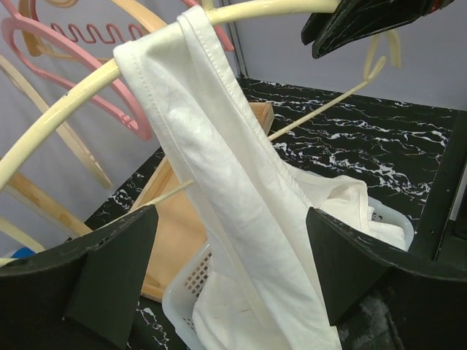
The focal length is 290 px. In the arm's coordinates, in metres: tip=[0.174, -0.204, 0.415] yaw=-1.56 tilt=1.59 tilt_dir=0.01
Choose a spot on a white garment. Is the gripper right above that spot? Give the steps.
White garment: pixel (258, 204)
Where the gripper would land: (251, 257)
Error right in the image ~ 0.011 m
Error up in the image ~ 0.021 m
Image right, in the arm's axes = (cos(yaw), sin(yaw)) = (cos(-1.56), sin(-1.56)) = (0.011, -1.000)
Image up, in the arm's axes = (-sin(yaw), cos(yaw)) = (1.000, 0.011)
Move = error right * image right + error up * image up = 0.011 * (0.011, -1.000) + 0.021 * (1.000, 0.011) = (0.021, -0.011) m
New position = tip + move = (0.174, -0.204) + (0.021, -0.011) = (0.195, -0.215) m
Length of the move = sqrt(0.021**2 + (-0.011)**2) = 0.024 m
Lined up (within 0.02 m)? 0.024 >= 0.02, so no
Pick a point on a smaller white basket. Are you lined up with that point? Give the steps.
Smaller white basket: pixel (184, 289)
Where the gripper would land: (251, 257)
Error right in the image ~ -0.169 m
Error up in the image ~ 0.088 m (measured in the arm's xy plane; from this camera angle, the point appears below the landing spot)
Image right, in the arm's axes = (cos(yaw), sin(yaw)) = (cos(-1.56), sin(-1.56)) = (0.011, -1.000)
Image up, in the arm's axes = (-sin(yaw), cos(yaw)) = (1.000, 0.011)
Move = error right * image right + error up * image up = -0.169 * (0.011, -1.000) + 0.088 * (1.000, 0.011) = (0.086, 0.170) m
New position = tip + move = (0.174, -0.204) + (0.086, 0.170) = (0.260, -0.034) m
Length of the move = sqrt(0.086**2 + 0.170**2) = 0.191 m
Lined up (within 0.02 m)? 0.191 >= 0.02, so no
